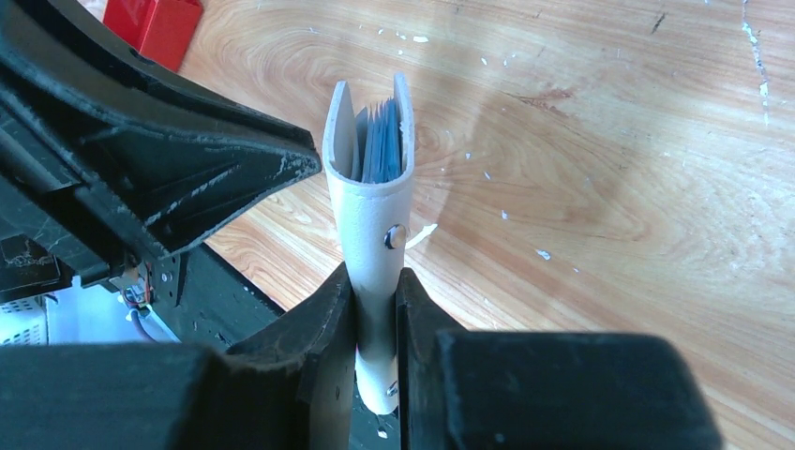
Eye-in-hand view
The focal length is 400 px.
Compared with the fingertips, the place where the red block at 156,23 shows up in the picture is higher.
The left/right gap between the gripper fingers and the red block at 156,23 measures 6.7 inches left.
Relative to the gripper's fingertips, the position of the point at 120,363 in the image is lower.
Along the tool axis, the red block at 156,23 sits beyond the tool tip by 8.6 inches.
